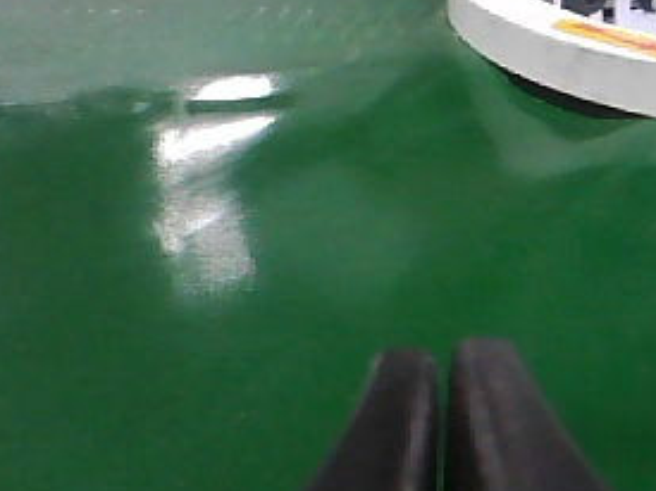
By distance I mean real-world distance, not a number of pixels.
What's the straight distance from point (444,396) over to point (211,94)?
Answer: 615 mm.
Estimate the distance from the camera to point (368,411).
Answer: 103 mm.
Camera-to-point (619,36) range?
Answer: 626 mm.
